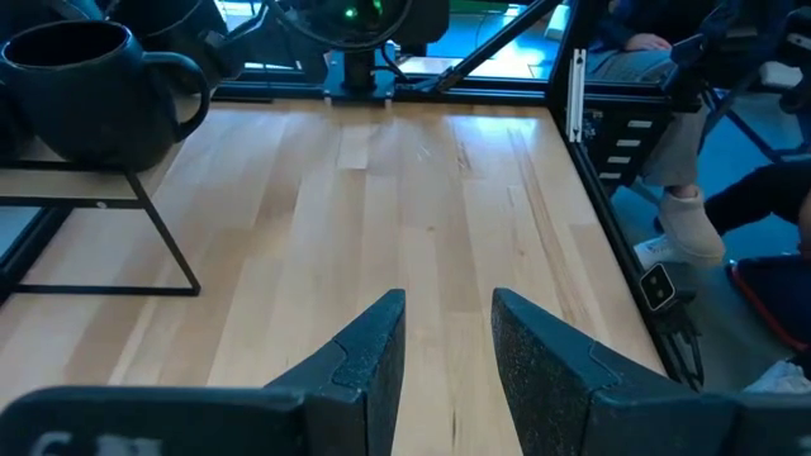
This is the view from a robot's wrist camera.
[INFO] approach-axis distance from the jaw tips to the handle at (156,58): 269 mm
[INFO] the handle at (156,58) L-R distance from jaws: 221 mm to the left
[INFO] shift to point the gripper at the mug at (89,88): 249 mm to the left, 53 mm up
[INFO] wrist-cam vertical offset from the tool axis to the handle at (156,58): 76 mm up
